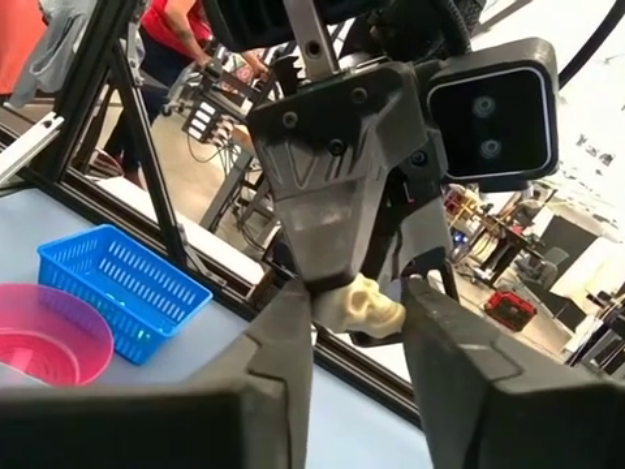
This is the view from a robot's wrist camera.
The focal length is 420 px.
**Question:** Distance of the spot at (64, 123) from the lens?
**Answer:** The camera is 560 mm from the spot at (64, 123).

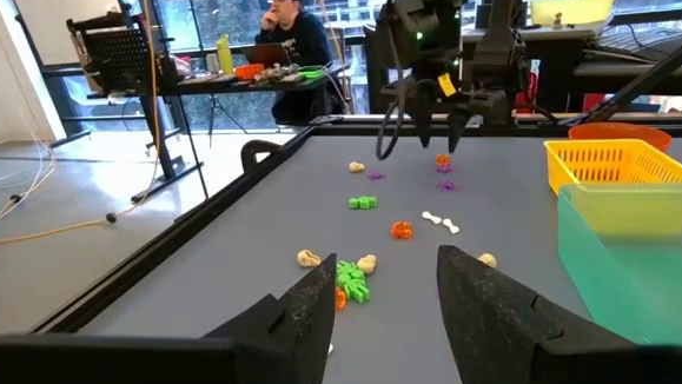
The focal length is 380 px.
**Question:** Distance of the spot at (464, 113) from the lens?
**Answer:** The camera is 530 mm from the spot at (464, 113).

